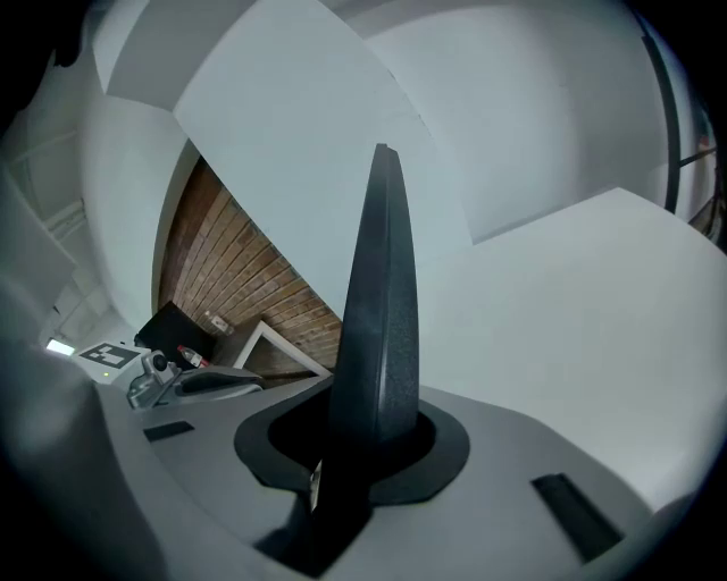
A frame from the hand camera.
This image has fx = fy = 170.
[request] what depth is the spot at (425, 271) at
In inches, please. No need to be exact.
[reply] 14 inches
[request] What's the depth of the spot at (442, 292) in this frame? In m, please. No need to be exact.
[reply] 0.28 metres
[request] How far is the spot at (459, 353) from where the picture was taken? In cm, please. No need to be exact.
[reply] 20 centimetres
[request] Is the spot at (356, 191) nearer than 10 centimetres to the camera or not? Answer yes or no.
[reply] no
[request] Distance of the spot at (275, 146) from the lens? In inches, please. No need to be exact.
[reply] 10 inches
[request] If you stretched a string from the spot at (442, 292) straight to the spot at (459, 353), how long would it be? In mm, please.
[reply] 116 millimetres
